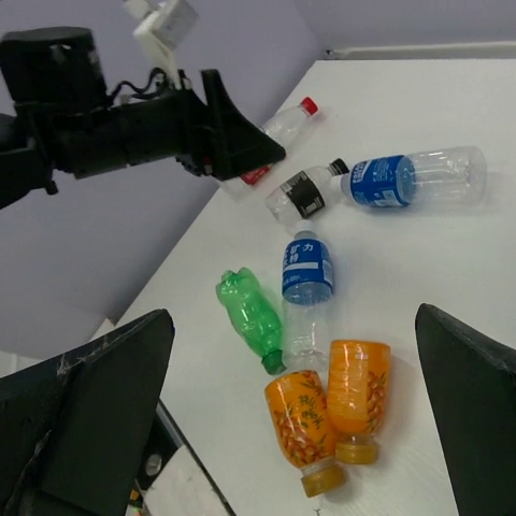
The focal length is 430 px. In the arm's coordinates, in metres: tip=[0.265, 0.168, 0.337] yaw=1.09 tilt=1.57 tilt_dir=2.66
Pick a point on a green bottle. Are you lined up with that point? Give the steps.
Green bottle: pixel (255, 319)
Going straight down, the gripper lands at: (498, 485)
Offset right in the image ≈ -0.236 m
Offset up in the image ≈ 0.216 m
Image right, in the arm's axes = (cos(yaw), sin(yaw)) = (cos(1.09), sin(1.09)) = (0.462, 0.887)
Image up, in the arm's axes = (-sin(yaw), cos(yaw)) = (-0.887, 0.462)
Move = offset right · image right + offset up · image up = -0.236 · (0.462, 0.887) + 0.216 · (-0.887, 0.462) = (-0.301, -0.110) m
Goal = tip + move = (0.265, 0.168) + (-0.301, -0.110) = (-0.036, 0.058) m
Distance to move = √((-0.301)² + (-0.110)²) = 0.320 m
Lined up (within 0.02 m)? 0.320 ≥ 0.02, so no
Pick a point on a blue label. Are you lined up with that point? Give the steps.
Blue label: pixel (307, 258)
Going straight down, the gripper lands at: (498, 485)
Offset right in the image ≈ -0.144 m
Offset up in the image ≈ 0.268 m
Image right, in the arm's axes = (cos(yaw), sin(yaw)) = (cos(1.09), sin(1.09)) = (0.462, 0.887)
Image up, in the arm's axes = (-sin(yaw), cos(yaw)) = (-0.887, 0.462)
Move = offset right · image right + offset up · image up = -0.144 · (0.462, 0.887) + 0.268 · (-0.887, 0.462) = (-0.304, -0.004) m
Goal = tip + move = (0.265, 0.168) + (-0.304, -0.004) = (-0.039, 0.164) m
Distance to move = √((-0.304)² + (-0.004)²) = 0.304 m
Lined up (within 0.02 m)? 0.304 ≥ 0.02, so no
